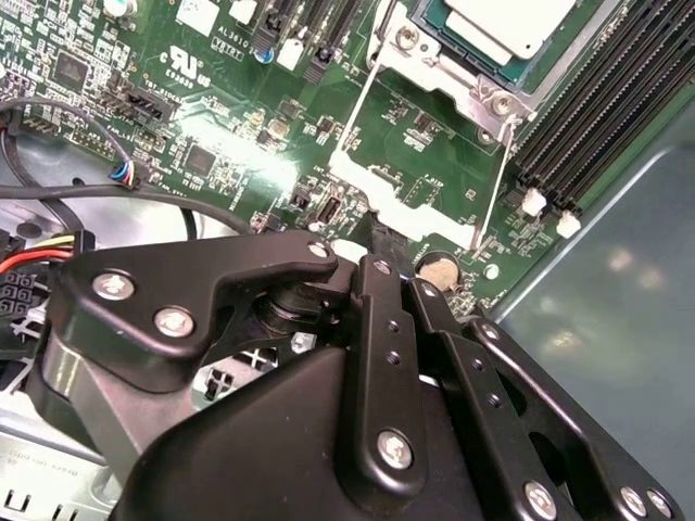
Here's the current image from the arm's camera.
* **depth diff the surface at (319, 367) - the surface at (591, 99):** -8.9 cm.
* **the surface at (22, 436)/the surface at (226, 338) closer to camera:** The surface at (226, 338).
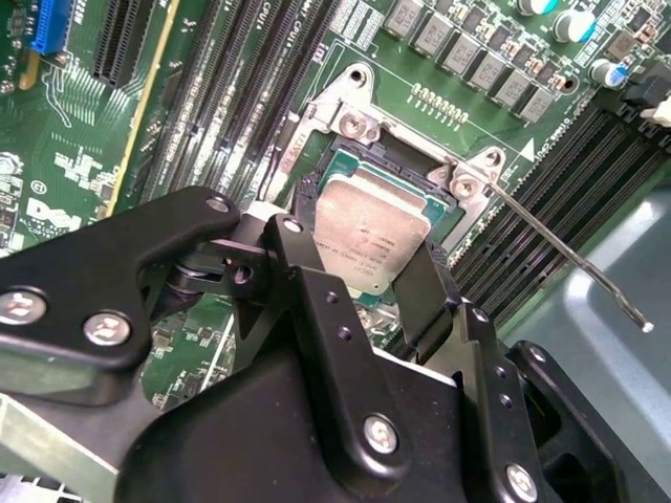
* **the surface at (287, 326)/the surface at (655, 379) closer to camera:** The surface at (287, 326).
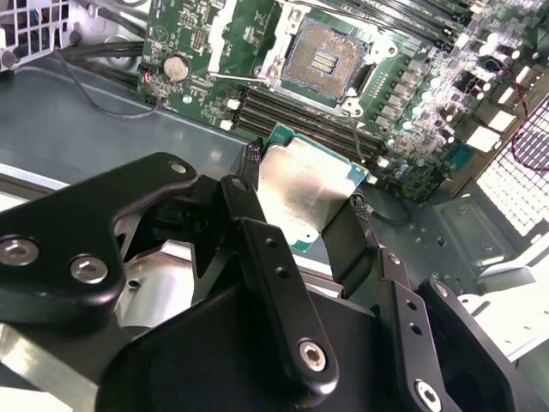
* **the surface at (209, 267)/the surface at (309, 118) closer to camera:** The surface at (209, 267).
